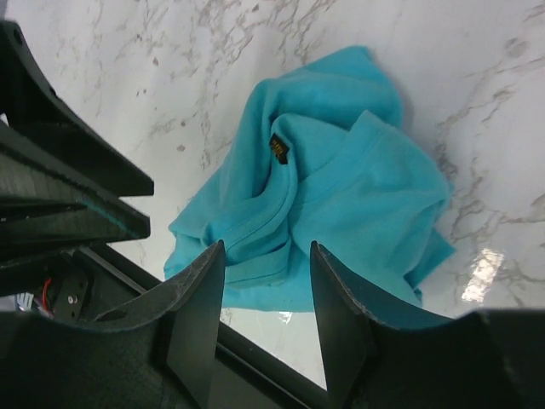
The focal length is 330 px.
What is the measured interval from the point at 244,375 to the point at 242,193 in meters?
0.18

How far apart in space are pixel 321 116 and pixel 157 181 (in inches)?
7.88

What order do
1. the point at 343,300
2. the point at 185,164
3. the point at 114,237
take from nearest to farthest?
the point at 343,300 < the point at 114,237 < the point at 185,164

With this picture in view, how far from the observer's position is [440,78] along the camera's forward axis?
0.23 metres

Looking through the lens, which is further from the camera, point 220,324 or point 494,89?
point 220,324

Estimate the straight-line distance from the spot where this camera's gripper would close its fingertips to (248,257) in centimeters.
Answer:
8.3

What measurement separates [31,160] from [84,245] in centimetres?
5.2

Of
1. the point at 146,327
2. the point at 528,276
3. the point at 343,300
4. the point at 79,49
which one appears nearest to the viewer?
the point at 146,327

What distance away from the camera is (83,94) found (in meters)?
0.42

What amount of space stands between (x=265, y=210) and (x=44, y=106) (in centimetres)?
14.3

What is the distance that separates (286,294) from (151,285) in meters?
0.19

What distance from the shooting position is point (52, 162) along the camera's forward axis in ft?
0.50

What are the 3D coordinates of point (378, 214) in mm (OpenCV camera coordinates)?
(63, 5, 196)

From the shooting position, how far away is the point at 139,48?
37.1 centimetres

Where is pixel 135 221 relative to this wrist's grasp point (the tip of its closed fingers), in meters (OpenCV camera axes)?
(-0.071, -0.012, 0.030)

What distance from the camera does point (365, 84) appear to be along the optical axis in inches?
8.99

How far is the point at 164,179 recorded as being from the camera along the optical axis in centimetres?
35.0

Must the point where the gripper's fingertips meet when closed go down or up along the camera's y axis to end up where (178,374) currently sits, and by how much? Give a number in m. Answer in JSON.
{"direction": "down", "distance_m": 0.017}

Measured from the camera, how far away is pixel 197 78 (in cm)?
33.2

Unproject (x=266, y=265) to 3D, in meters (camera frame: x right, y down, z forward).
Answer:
(-0.003, 0.041, 0.227)

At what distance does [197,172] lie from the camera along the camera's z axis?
1.084 feet

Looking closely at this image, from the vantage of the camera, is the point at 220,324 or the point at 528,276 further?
the point at 220,324

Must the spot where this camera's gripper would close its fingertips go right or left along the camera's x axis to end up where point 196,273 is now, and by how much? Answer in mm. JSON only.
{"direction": "left", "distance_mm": 22}

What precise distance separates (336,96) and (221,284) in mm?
155

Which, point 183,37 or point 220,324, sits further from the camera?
point 183,37

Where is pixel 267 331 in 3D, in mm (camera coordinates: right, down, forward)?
(-3, 111, 292)

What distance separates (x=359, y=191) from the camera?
0.20 metres
